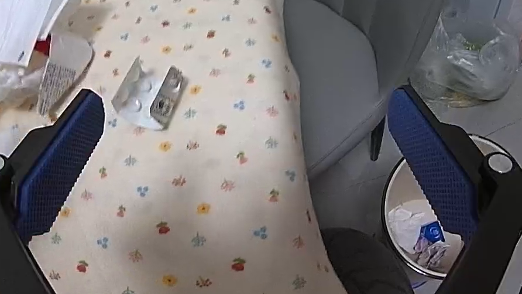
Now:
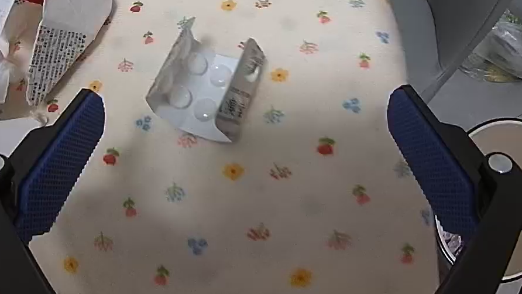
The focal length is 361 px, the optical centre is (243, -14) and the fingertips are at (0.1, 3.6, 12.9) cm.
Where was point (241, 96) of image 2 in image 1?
[168, 100]
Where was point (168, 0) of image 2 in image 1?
[128, 49]
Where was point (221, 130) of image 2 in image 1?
[157, 122]
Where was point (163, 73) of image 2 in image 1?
[121, 89]
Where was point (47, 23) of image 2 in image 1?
[52, 61]
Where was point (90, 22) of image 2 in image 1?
[79, 63]
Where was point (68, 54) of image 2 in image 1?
[64, 82]
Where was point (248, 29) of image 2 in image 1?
[177, 63]
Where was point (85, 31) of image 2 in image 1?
[75, 69]
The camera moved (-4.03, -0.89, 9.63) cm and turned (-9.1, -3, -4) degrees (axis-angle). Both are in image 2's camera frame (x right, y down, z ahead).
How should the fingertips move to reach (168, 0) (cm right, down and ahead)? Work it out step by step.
Match in image 1: (128, 49)
Lens distortion: too large to triangulate
Depth by eye: about 19.8 cm
Right of the camera = (x - centre x) * depth / focal length = (168 - 243) * 19.8 / 361 = -4.1 cm
Down from the camera = (y - centre y) * depth / focal length = (0 - (-14)) * 19.8 / 361 = 0.8 cm
From the fingertips = (right, down, depth) - fingertips = (-4.1, 0.8, 19.8) - (0.1, 3.6, 12.9) = (-4.2, -2.8, 6.9) cm
Would the fingertips close on that exact spot? no
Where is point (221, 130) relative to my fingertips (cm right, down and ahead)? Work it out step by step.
Match in image 1: (157, 122)
Lens distortion: significant, but it mostly cancels in the depth
Corrected for the turn = (157, 122) rotated by (9.1, 3, 4) degrees = (173, 53)
Shift in y = 53 - 130 = -77 px
Pixels from centre = 53 - (-14) = 67 px
Depth = (focal length * move down - pixels from centre * move ahead) / shift = (361 * (-0.89) - 67 * 9.63) / (-77) = (-321.29 - 645.21) / (-77) = -966.5 / (-77) = 12.6 cm
Right of the camera: about -0.8 cm
Down from the camera: about 5.3 cm
From the fingertips = (right, down, depth) - fingertips = (-0.8, 5.3, 12.6) - (0.1, 3.6, 12.9) = (-0.9, 1.7, -0.3) cm
Would the fingertips close on that exact spot? maybe
